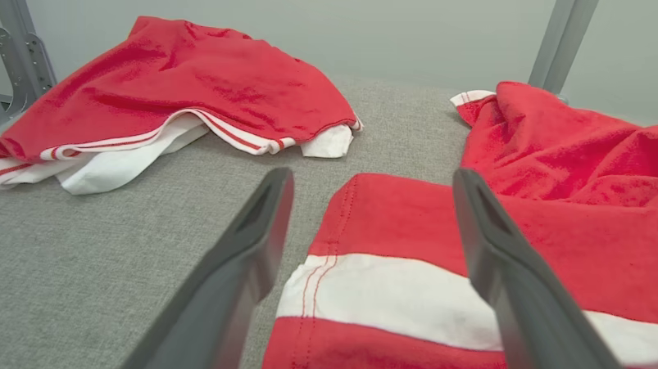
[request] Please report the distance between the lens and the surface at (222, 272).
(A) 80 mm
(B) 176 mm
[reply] (A) 80 mm
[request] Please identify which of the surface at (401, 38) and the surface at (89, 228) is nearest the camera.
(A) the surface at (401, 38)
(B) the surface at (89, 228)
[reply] (B) the surface at (89, 228)
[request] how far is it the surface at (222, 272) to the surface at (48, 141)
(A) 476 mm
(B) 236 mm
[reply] (B) 236 mm
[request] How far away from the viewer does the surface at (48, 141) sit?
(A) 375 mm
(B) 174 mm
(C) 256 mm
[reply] (C) 256 mm
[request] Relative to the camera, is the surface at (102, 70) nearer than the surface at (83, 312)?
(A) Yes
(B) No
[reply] (B) No
